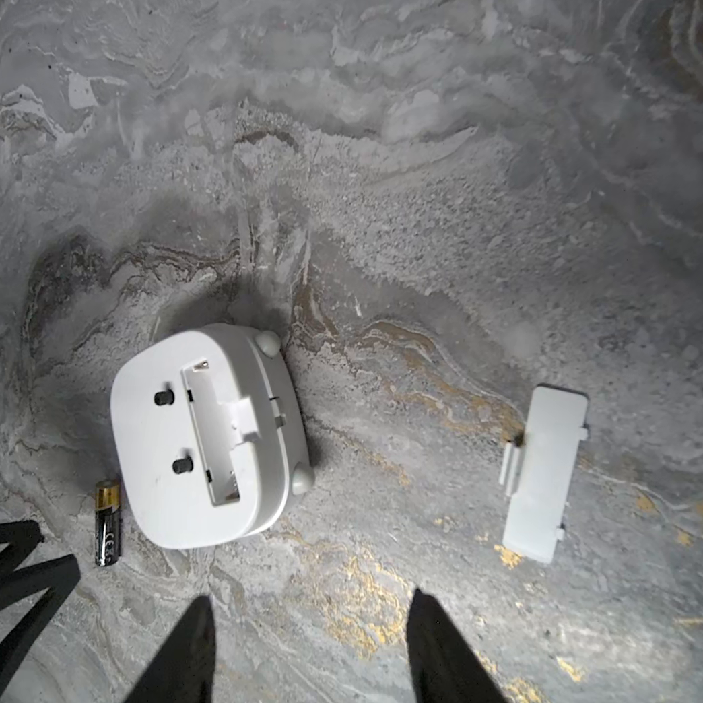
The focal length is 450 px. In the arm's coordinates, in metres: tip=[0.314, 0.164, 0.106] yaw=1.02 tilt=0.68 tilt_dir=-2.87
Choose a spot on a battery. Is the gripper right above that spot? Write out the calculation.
Battery: pixel (109, 487)
Where the gripper would land: (446, 499)
Gap right in the picture ~ -0.214 m
Gap up in the picture ~ -0.026 m (as if seen from straight overhead; perspective puts the point's pixel above the landing spot)
Picture right, in the arm's axes = (cos(yaw), sin(yaw)) = (cos(1.02), sin(1.02)) = (0.523, 0.852)
Picture up, in the arm's axes = (-sin(yaw), cos(yaw)) = (-0.852, 0.523)
Move = gap right * picture right + gap up * picture up = -0.214 * (0.523, 0.852) + (-0.026) * (-0.852, 0.523) = (-0.090, -0.196) m
Target = tip + move = (0.314, 0.164) + (-0.090, -0.196) = (0.224, -0.032) m
Length of the move = sqrt((-0.090)**2 + (-0.196)**2) = 0.216 m
Lined up (within 0.02 m)? 0.216 >= 0.02, so no
